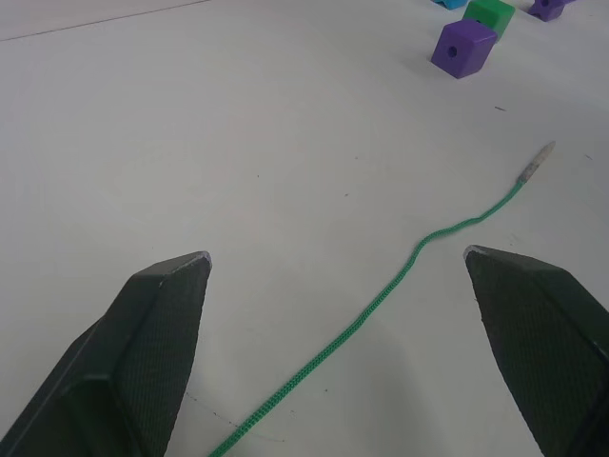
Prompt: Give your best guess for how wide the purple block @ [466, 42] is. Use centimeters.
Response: I'd put it at 3.8 cm.

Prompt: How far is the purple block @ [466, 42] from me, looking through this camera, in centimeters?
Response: About 25.1 cm.

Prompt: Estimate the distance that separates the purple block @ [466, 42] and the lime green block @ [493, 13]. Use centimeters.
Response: I'd say 6.3 cm.

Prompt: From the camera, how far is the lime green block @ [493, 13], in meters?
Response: 0.285 m, roughly.

